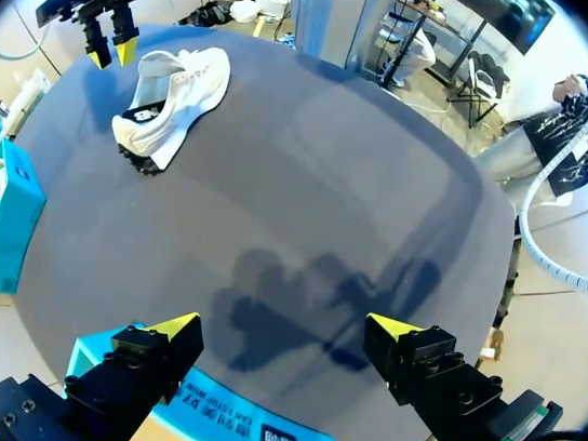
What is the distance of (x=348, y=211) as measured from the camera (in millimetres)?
345

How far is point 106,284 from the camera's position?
0.904ft

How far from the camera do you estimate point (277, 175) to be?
34.9 centimetres

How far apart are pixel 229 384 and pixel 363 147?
1.449 feet

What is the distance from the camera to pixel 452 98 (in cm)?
155.9

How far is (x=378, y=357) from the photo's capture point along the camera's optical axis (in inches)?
3.46

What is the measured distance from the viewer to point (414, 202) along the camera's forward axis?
1.185 feet

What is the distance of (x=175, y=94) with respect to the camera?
0.902 feet

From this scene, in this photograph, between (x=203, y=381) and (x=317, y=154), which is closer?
(x=203, y=381)

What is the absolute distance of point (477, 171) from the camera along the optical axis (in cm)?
40.4

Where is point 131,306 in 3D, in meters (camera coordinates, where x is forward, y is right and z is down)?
(0.273, -0.255, 0.133)

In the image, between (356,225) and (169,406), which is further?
(356,225)

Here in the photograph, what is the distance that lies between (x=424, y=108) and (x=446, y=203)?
5.251 feet

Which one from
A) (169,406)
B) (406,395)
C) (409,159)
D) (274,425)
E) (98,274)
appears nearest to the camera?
(406,395)

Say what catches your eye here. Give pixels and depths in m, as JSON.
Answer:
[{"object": "shoe", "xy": [174, 103], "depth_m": 0.280}]

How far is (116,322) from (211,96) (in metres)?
0.427

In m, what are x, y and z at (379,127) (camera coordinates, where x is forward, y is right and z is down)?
(0.396, 0.167, -0.182)

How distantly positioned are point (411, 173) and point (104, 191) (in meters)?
0.571
